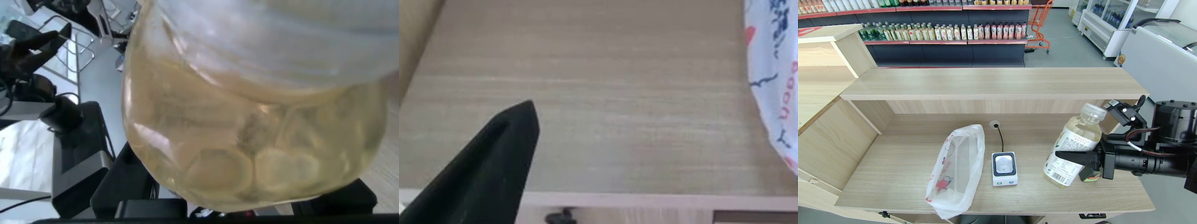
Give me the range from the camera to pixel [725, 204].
436 mm
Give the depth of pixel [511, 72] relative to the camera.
544 mm
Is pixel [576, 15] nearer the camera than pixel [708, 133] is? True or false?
false
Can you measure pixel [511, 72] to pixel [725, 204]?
254 mm
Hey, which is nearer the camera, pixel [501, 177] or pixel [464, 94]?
pixel [501, 177]
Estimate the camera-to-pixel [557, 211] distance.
489 mm
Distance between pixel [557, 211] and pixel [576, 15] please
220 mm
